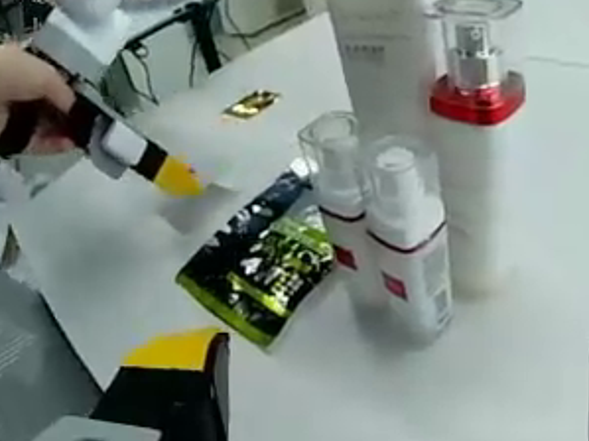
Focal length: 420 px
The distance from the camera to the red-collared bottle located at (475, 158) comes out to 0.169 m.
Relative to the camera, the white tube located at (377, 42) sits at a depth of 0.181 m.
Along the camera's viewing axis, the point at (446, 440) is 0.175 m out.
